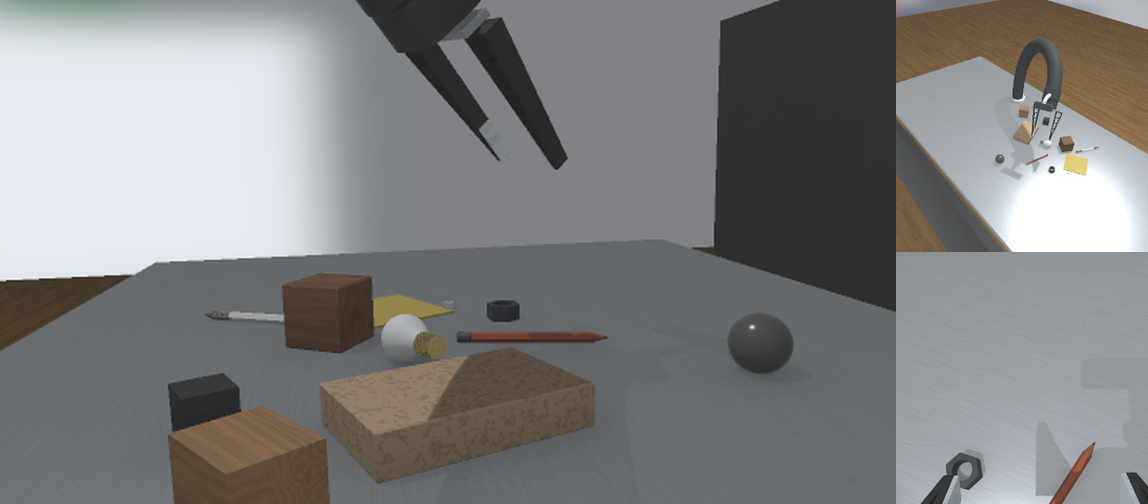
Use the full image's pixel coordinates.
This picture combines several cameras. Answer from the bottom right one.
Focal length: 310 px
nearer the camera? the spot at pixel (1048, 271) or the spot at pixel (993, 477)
spot at pixel (993, 477)
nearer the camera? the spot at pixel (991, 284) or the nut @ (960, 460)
nut @ (960, 460)
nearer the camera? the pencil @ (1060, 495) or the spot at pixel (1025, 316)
pencil @ (1060, 495)
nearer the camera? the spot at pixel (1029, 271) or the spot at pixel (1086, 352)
spot at pixel (1086, 352)
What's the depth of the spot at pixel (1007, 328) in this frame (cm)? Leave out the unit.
32.0
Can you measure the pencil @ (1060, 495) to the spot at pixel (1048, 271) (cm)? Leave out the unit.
23.3
